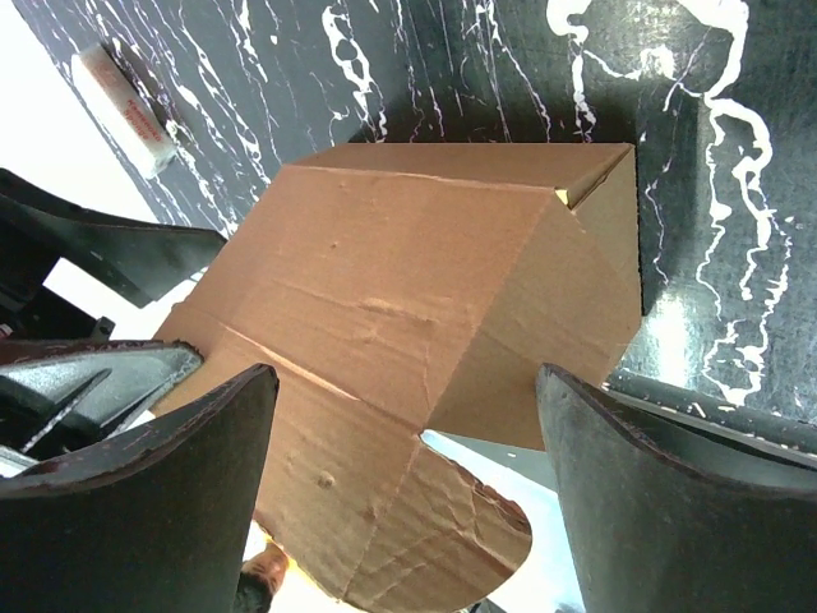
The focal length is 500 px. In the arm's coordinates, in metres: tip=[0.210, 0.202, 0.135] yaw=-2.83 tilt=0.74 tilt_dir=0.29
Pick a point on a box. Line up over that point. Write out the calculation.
Box: at (406, 280)
Going straight down, the gripper lands at: (423, 362)
Gap right in the image ~ -0.028 m
Gap up in the image ~ -0.001 m
Image right, in the arm's axes = (cos(yaw), sin(yaw)) = (cos(-2.83), sin(-2.83)) = (-0.952, -0.307)
Image up, in the arm's axes = (-sin(yaw), cos(yaw)) = (0.307, -0.952)
Move = gap right * image right + gap up * image up = -0.028 * (-0.952, -0.307) + (-0.001) * (0.307, -0.952) = (0.026, 0.010) m
New position = tip + move = (0.210, 0.202) + (0.026, 0.010) = (0.236, 0.212) m
Length of the move = sqrt(0.026**2 + 0.010**2) = 0.028 m
Already lined up (within 0.02 m)? 0.028 >= 0.02, so no
